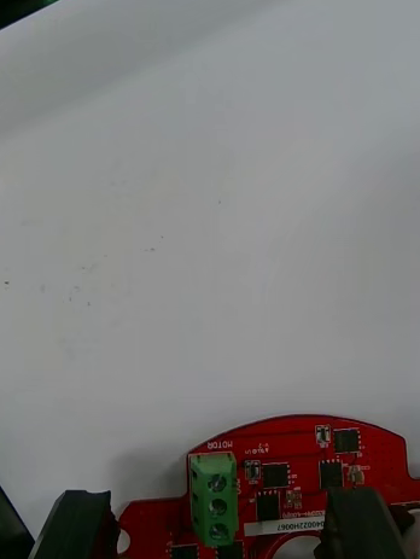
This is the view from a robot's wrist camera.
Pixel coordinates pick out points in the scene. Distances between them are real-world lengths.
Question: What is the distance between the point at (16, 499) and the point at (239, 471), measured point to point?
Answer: 5.4 centimeters

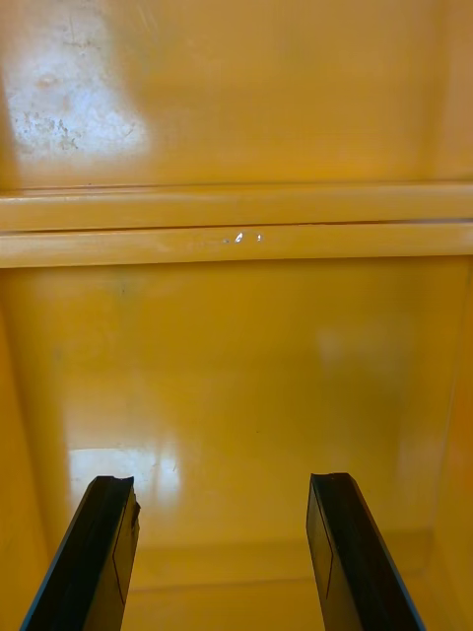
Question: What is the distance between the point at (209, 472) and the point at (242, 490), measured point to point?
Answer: 3.0 centimeters

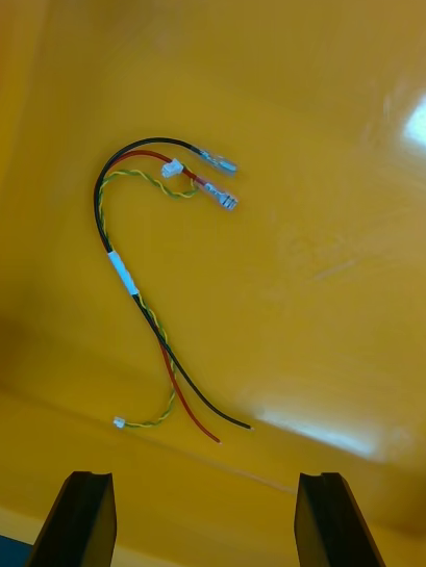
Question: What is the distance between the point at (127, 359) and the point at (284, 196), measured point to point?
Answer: 11.6 centimeters

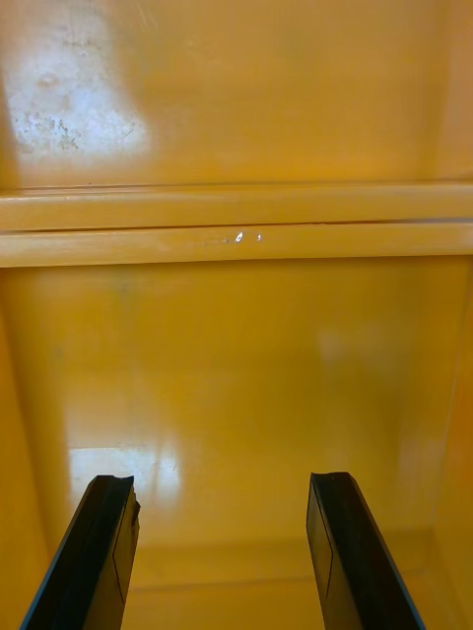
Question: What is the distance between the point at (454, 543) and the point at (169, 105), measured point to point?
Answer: 35.7 centimeters

